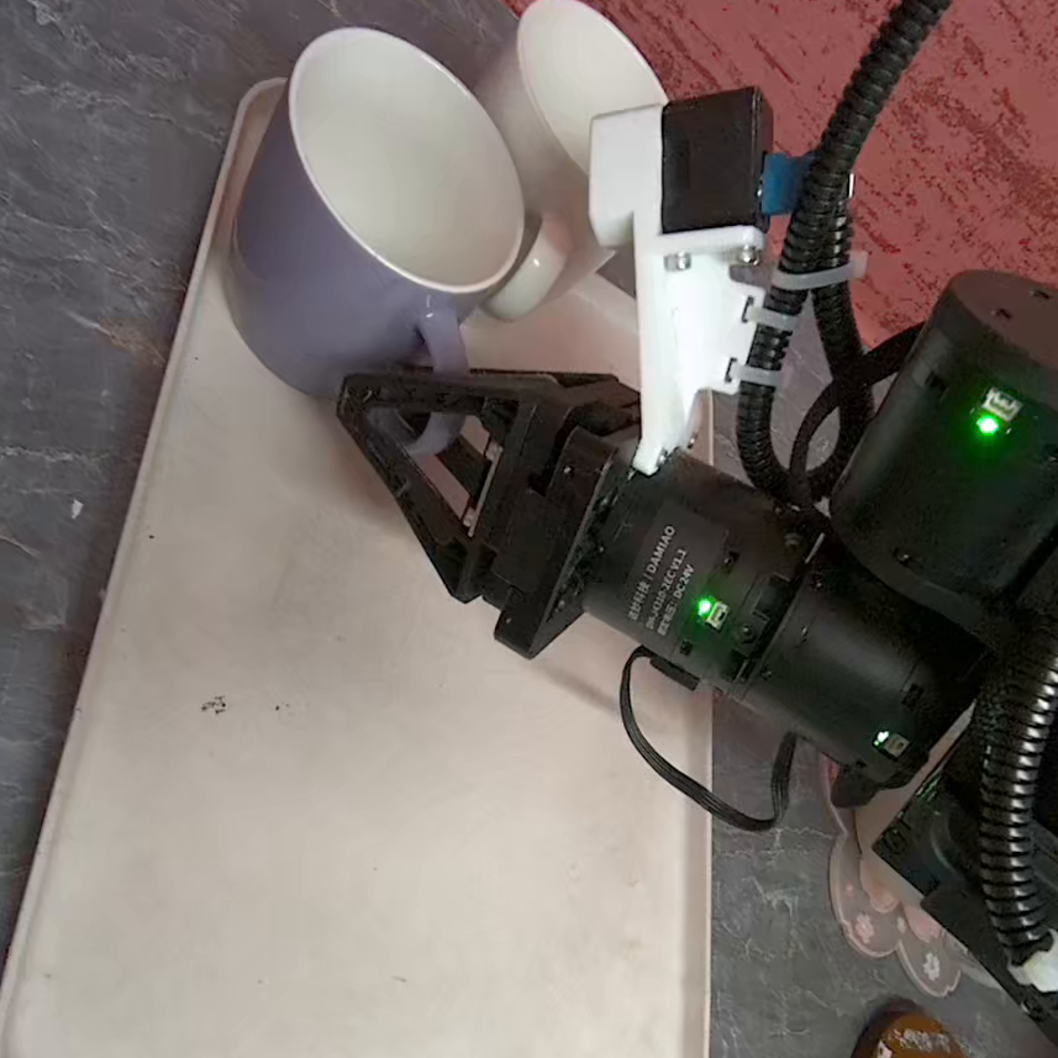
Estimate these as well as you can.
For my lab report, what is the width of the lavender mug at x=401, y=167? approximately 9 centimetres
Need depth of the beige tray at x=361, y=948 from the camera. approximately 29 centimetres
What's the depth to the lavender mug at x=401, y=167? approximately 30 centimetres
